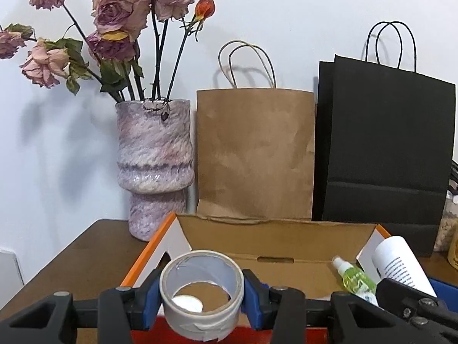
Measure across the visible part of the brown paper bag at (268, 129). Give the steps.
True size ≈ 20.6 cm
Edges: (196, 128), (314, 130)
Apparent size = sqrt((314 - 196)^2 + (130 - 128)^2) = 118 px
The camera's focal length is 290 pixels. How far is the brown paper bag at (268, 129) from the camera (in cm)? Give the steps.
Depth = focal length * true size / apparent size = 290 * 20.6 / 118 = 50.6 cm
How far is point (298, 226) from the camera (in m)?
0.415
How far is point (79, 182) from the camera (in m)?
0.612
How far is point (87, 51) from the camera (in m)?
0.449
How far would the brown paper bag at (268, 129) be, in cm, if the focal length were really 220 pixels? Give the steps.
Depth = focal length * true size / apparent size = 220 * 20.6 / 118 = 38.4 cm
